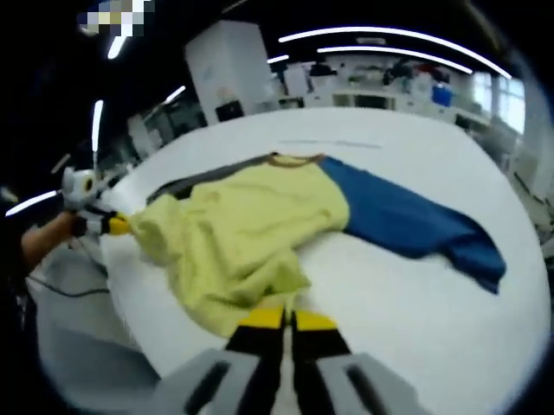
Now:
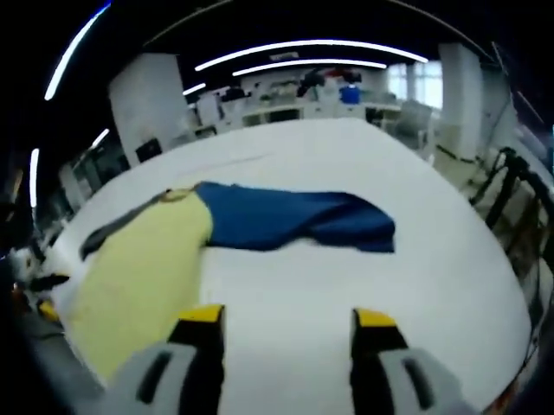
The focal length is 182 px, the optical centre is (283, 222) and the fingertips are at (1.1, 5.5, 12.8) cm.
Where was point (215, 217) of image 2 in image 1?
[348, 200]
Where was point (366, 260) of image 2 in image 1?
[486, 298]
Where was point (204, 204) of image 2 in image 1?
[333, 182]
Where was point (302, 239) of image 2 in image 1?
[439, 256]
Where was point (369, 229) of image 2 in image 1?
[490, 267]
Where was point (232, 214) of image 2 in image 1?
[367, 204]
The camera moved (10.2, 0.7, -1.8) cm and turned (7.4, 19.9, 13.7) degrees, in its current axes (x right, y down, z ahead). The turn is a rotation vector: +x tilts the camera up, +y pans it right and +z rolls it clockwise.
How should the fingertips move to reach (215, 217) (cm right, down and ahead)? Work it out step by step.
Same point in image 1: (348, 200)
Lens distortion: too large to triangulate
Estimated depth ≈ 26.9 cm
Right of the camera ≈ -10.7 cm
Down from the camera ≈ -0.7 cm
Offset = (right, down, depth) - fingertips = (-10.7, -0.7, 26.9) - (1.1, 5.5, 12.8) = (-11.8, -6.2, 14.1) cm
Would closing now pinch that exact spot? no
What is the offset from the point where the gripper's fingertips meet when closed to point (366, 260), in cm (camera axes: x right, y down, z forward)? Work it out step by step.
Same point in image 1: (486, 298)
Lens distortion: too large to triangulate
Estimated depth ≈ 16.1 cm
Right of the camera ≈ 8.1 cm
Down from the camera ≈ 3.8 cm
Offset = (right, down, depth) - fingertips = (8.1, 3.8, 16.1) - (1.1, 5.5, 12.8) = (7.0, -1.7, 3.3) cm
Would closing now pinch that exact spot? no
